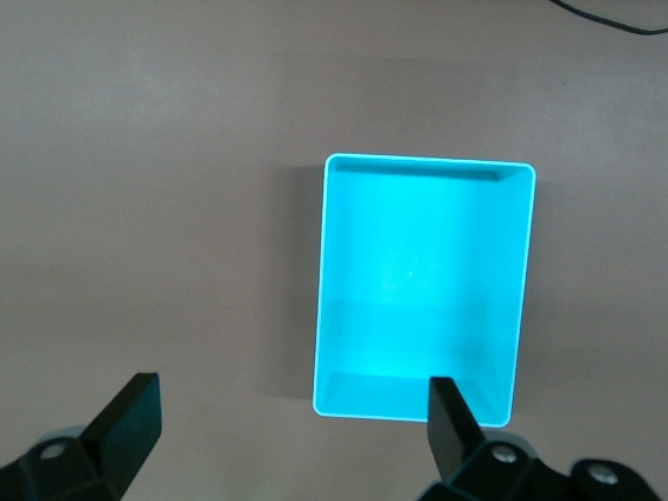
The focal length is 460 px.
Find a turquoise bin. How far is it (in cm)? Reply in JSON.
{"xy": [424, 235], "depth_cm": 63.0}
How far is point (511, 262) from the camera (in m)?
0.581
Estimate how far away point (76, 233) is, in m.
0.648
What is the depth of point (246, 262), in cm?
64.3
